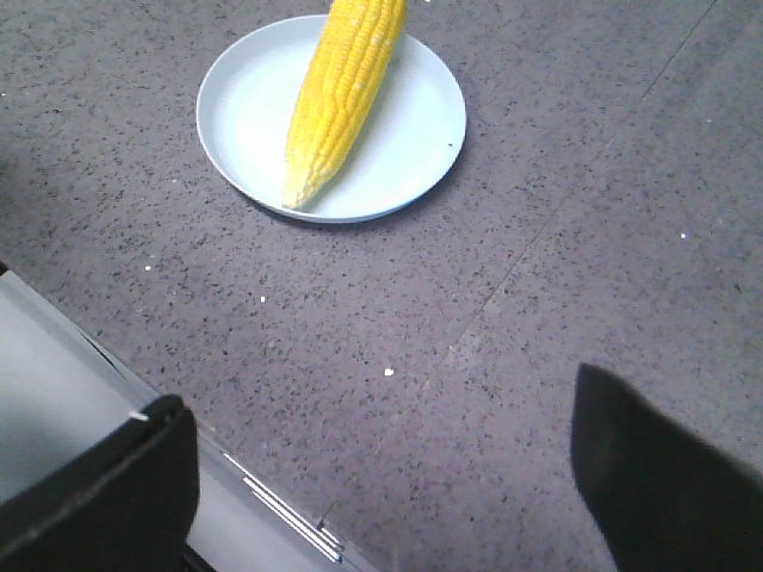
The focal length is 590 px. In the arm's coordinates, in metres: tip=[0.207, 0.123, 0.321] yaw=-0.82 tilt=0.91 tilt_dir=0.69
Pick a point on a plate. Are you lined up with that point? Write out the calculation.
Plate: pixel (411, 132)
Going straight down, the gripper lands at: (363, 555)
Offset right in the picture ≈ 0.034 m
Offset up in the picture ≈ 0.271 m
Picture right, in the arm's axes = (cos(yaw), sin(yaw)) = (cos(-0.82), sin(-0.82)) = (0.682, -0.731)
Picture up, in the arm's axes = (-sin(yaw), cos(yaw)) = (0.731, 0.682)
Move = offset right · picture right + offset up · picture up = 0.034 · (0.682, -0.731) + 0.271 · (0.731, 0.682) = (0.221, 0.160) m
Target = tip + move = (0.207, 0.123) + (0.221, 0.160) = (0.428, 0.283) m
Distance to move = √(0.221² + 0.160²) = 0.273 m
Lined up (within 0.02 m)? 0.273 ≥ 0.02, so no
